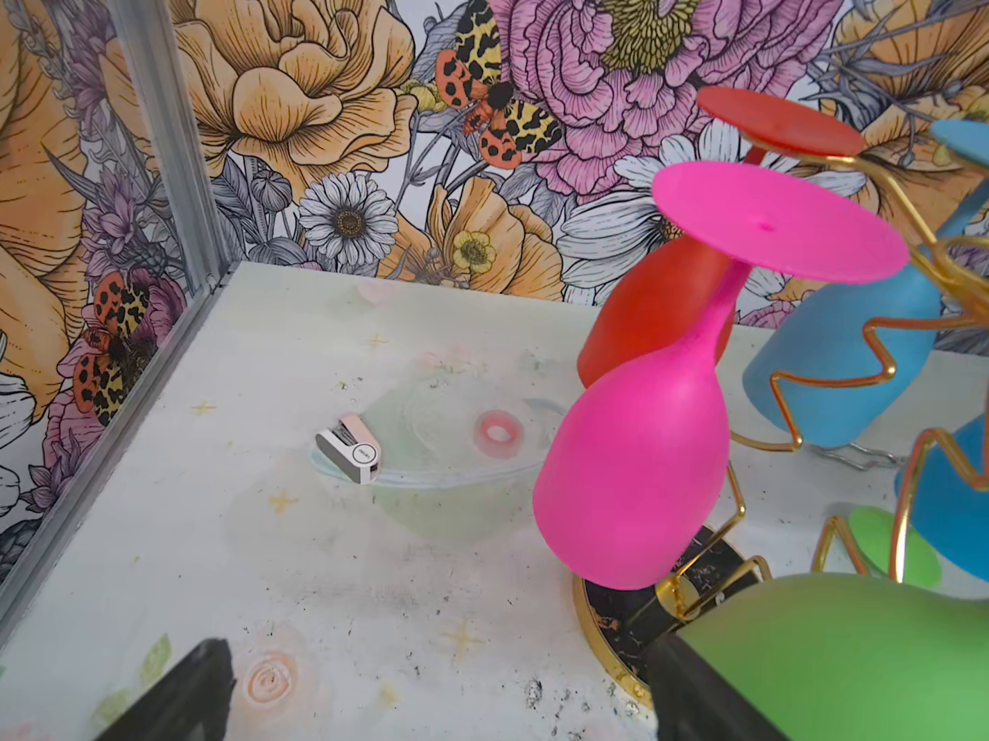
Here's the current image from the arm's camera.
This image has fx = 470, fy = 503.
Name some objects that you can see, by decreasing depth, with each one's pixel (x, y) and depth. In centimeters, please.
- small white stapler: [349, 444]; 42.4 cm
- pink plastic goblet: [636, 466]; 19.8 cm

